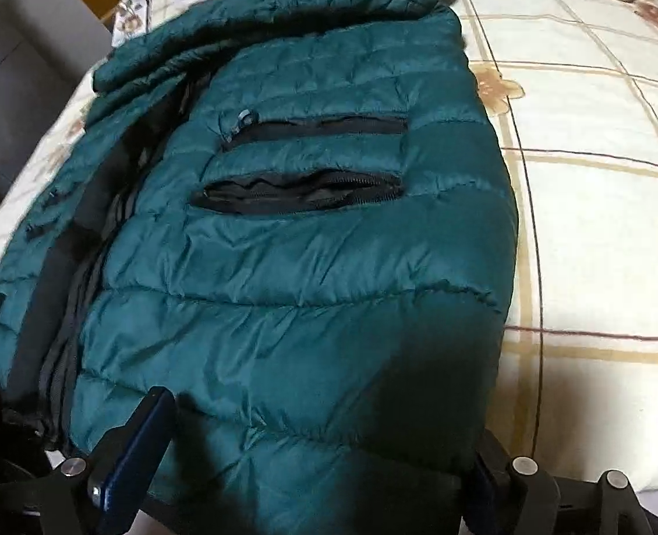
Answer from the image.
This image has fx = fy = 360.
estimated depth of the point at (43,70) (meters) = 1.00
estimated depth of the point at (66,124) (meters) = 0.59
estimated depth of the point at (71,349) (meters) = 0.16
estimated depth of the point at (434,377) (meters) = 0.09
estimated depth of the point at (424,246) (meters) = 0.11
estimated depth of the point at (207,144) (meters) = 0.20
